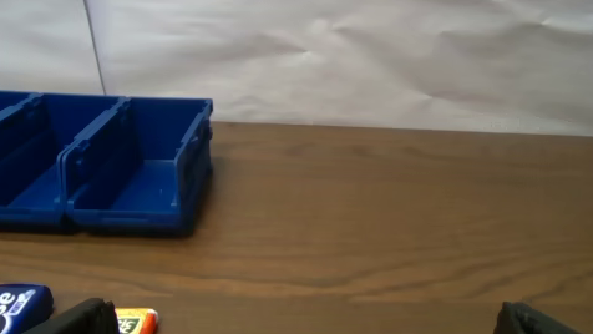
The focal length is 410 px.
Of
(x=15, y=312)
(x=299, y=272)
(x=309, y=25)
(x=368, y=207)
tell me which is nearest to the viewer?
(x=15, y=312)

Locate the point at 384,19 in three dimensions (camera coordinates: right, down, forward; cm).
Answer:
(10.8, -18.0, 49.6)

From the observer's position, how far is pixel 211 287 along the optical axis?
31.0 centimetres

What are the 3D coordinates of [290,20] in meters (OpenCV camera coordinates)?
(-0.006, -0.181, 0.509)

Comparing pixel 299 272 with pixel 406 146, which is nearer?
pixel 299 272

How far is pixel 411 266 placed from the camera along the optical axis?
0.33 metres

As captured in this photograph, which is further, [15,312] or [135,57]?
[135,57]

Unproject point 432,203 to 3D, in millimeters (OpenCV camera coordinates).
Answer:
(138, 37, 406)

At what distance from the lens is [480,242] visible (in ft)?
1.17

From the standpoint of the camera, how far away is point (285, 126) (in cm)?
55.3

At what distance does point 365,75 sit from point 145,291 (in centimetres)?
36.9

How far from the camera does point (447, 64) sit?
0.52 m

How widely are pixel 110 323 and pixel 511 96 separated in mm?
561

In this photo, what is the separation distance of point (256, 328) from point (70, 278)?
0.16 meters

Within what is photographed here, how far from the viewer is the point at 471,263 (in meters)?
0.33

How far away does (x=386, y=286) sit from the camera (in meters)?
0.31

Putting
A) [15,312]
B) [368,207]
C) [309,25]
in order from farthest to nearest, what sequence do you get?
1. [309,25]
2. [368,207]
3. [15,312]

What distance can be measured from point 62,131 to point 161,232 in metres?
0.19

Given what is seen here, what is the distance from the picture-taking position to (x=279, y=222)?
0.38 meters

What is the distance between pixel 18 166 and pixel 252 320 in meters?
0.28

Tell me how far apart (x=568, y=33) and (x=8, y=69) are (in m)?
0.73

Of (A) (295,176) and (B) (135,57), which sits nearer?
(A) (295,176)

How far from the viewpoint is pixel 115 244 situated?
1.155 feet
